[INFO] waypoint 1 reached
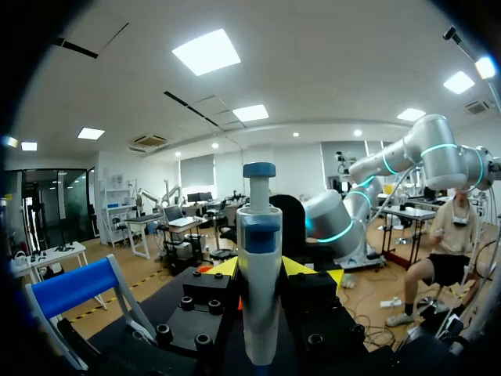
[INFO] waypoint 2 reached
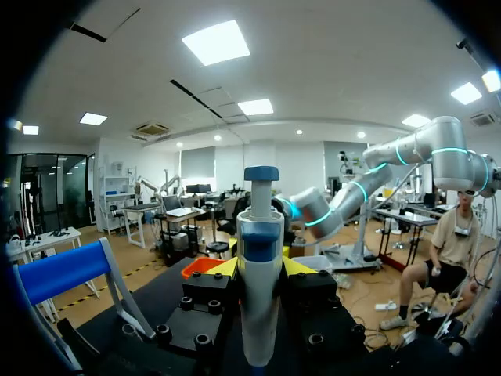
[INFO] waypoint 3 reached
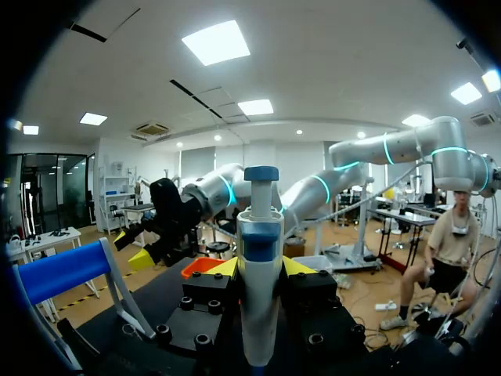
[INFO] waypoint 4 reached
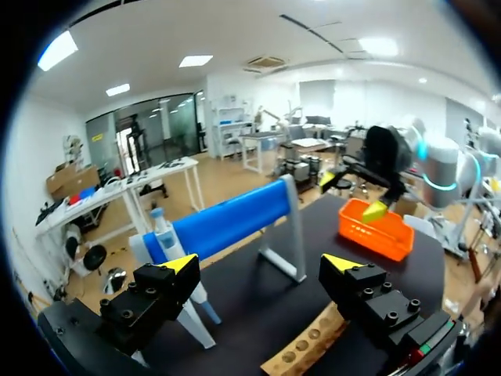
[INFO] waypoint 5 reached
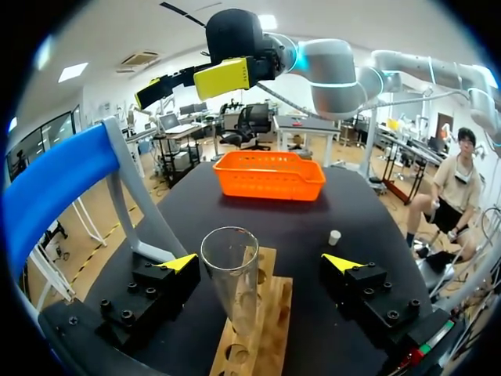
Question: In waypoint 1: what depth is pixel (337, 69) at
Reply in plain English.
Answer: The range from the camera to pixel (337, 69) is 1.51 m.

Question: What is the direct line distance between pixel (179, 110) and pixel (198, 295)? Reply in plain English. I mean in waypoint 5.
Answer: Measured point to point, pixel (179, 110) and pixel (198, 295) are 6.25 m apart.

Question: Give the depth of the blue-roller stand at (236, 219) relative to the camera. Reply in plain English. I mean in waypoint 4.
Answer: Relative to the camera, the blue-roller stand at (236, 219) sits at a depth of 0.26 m.

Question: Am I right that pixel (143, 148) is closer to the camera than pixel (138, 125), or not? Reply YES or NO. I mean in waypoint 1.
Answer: NO.

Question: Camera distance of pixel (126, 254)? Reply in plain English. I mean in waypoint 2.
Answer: From where the picture was taken, pixel (126, 254) is about 2.08 m away.

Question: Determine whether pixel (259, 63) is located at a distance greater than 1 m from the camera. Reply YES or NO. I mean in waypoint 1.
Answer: YES.

